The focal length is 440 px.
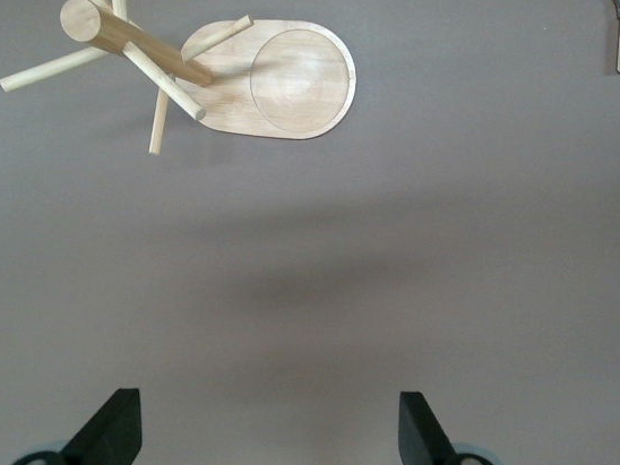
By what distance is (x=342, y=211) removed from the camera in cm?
56.9

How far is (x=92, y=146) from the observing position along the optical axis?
0.554 meters

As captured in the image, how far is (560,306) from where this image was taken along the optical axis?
0.595 meters

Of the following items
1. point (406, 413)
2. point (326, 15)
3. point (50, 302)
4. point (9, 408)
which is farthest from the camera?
point (9, 408)

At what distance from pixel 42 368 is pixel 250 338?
12.35 inches

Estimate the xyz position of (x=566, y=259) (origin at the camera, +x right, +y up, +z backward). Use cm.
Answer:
(33.6, -3.6, -58.0)

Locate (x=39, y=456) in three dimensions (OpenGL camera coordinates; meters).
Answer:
(-0.065, -0.054, -0.103)

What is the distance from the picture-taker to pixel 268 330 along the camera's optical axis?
610 millimetres

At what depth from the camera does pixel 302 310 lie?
1.974 ft

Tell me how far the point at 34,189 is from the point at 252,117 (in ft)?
1.009

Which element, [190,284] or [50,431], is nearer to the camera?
[190,284]

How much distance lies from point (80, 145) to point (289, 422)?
48.1cm

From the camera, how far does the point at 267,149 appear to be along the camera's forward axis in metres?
0.552

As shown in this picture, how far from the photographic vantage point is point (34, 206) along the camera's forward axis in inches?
22.55

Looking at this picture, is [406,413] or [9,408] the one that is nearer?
[406,413]

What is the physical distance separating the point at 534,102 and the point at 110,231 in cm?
56.3

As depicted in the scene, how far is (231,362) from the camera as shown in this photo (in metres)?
0.622

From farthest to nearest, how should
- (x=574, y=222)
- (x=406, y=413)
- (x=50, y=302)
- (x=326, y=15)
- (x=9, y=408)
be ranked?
(x=9, y=408) → (x=50, y=302) → (x=574, y=222) → (x=326, y=15) → (x=406, y=413)

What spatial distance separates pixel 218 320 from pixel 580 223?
49.6 centimetres

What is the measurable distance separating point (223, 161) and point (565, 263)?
0.465 metres

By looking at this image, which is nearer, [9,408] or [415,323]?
[415,323]

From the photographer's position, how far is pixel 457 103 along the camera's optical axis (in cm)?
53.6

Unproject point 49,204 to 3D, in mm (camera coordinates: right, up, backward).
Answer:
(-347, 38, -572)
